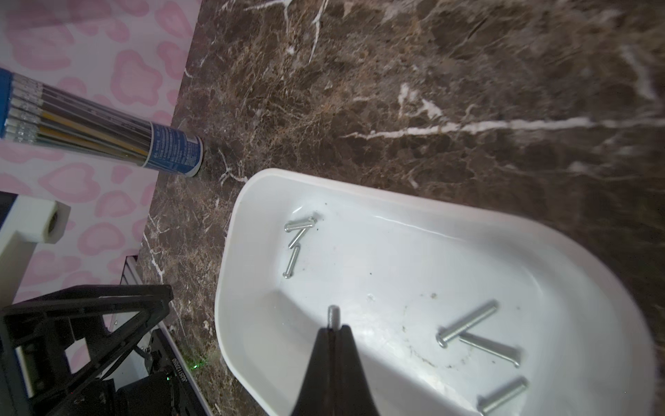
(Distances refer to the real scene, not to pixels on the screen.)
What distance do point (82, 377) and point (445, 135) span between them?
0.953 ft

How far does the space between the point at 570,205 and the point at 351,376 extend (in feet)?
0.52

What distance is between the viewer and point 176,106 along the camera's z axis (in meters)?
0.46

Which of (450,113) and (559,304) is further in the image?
(450,113)

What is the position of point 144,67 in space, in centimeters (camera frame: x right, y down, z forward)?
(-36.1, -25.1, 44.4)

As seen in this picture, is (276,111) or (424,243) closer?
(424,243)

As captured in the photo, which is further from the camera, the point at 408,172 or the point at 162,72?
the point at 162,72

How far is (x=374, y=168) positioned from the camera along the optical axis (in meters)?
0.21

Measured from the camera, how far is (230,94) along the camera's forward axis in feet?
1.15

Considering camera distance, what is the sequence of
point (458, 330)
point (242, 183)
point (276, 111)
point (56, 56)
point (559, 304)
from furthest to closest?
point (56, 56), point (242, 183), point (276, 111), point (458, 330), point (559, 304)

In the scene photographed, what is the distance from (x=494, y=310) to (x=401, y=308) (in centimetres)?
6.1

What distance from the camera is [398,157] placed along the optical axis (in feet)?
0.66

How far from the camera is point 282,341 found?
0.23 meters

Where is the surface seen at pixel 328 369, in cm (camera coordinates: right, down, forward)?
(-0.1, 4.6, 7.1)

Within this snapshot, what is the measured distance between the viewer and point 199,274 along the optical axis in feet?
1.17

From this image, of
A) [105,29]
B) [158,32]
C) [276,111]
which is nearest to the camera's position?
[276,111]

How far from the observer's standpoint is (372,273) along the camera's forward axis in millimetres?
200

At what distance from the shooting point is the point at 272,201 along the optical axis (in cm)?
22.6

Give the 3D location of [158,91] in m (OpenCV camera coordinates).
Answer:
(-0.353, -0.220, 0.470)

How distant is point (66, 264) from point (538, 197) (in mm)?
737

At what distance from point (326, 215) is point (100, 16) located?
511 millimetres

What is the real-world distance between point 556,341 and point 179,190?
49.9cm

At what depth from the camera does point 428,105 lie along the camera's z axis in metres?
0.19
